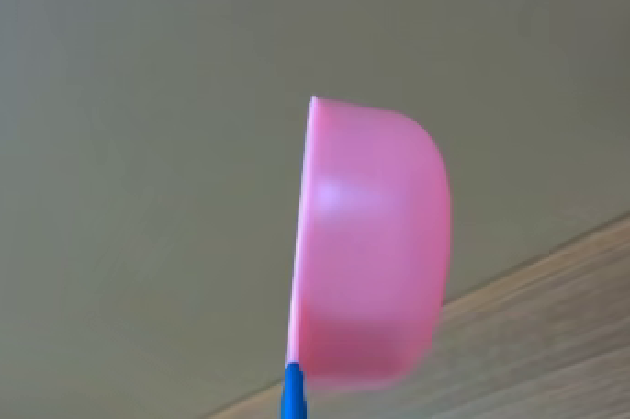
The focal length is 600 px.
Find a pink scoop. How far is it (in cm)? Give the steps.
Position in the image: (373, 214)
Opposite edges: (360, 386), (384, 111)
Size in pixels = sqrt((384 - 360)^2 + (386 - 111)^2) = 276 px
Actual size: about 6.4 cm
Distance from the camera = focal length * actual size / size in pixels = 600 * 6.4 / 276 = 13.9 cm
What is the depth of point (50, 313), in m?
0.512
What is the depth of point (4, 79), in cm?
32.9
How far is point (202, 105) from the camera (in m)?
0.346
